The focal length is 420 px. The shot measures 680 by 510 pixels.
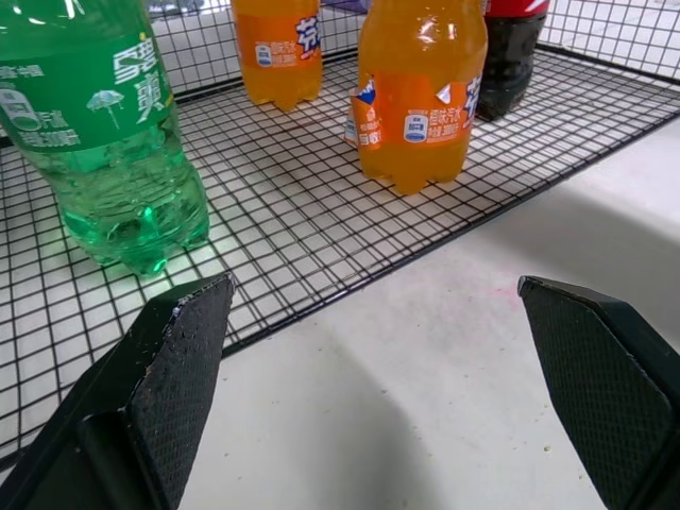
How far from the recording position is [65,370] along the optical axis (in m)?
0.16

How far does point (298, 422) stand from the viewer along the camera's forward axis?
0.449 feet

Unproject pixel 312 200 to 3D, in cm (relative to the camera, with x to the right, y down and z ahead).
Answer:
(-1.5, -3.1, 23.5)

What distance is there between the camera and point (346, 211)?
226 mm

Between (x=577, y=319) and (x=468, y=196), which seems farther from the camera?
(x=468, y=196)

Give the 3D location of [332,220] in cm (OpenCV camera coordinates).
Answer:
(-0.4, -1.9, 22.1)

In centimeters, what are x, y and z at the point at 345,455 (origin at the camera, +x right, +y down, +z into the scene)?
(0.2, 6.1, 12.9)

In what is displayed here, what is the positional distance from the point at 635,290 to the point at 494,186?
0.09 metres

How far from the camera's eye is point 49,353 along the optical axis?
6.42 inches

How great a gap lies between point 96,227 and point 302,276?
0.293ft

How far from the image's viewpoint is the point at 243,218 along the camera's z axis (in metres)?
0.23

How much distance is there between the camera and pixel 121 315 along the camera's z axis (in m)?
0.18

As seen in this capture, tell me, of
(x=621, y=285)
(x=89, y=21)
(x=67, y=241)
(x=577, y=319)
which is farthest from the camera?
(x=67, y=241)

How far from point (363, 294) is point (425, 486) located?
7.8 centimetres

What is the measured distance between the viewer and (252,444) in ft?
0.43

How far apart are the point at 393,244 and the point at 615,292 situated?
97 millimetres

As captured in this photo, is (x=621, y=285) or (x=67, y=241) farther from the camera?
(x=67, y=241)

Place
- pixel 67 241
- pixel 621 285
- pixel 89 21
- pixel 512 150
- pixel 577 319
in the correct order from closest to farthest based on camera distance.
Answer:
pixel 577 319 → pixel 89 21 → pixel 621 285 → pixel 67 241 → pixel 512 150

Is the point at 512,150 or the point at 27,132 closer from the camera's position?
the point at 27,132

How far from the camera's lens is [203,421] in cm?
8.3

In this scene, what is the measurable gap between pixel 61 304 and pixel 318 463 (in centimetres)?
13.6

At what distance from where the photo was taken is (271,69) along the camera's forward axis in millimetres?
294

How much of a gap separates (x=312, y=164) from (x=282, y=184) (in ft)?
0.09
